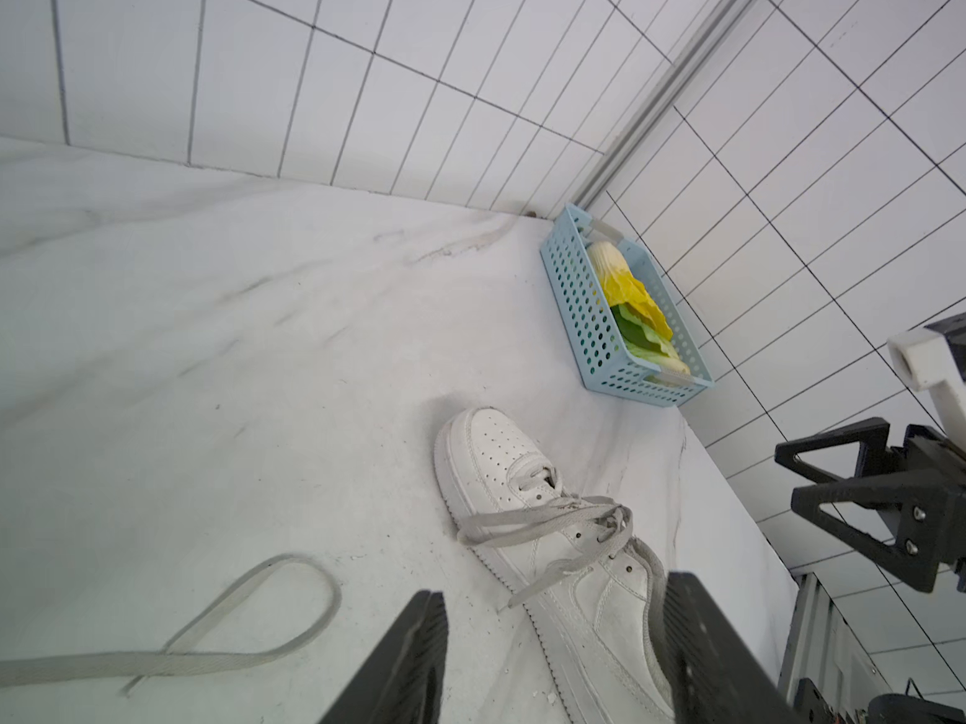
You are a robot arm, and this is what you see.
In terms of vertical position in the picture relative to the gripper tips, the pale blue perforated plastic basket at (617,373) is further up.
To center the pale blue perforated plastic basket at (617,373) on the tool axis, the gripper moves 4 in to the right and 6 in down.
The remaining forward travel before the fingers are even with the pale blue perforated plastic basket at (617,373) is 16 in.
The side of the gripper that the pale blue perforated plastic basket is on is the right.
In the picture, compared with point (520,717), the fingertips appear higher.
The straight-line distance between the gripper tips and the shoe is 9 in.
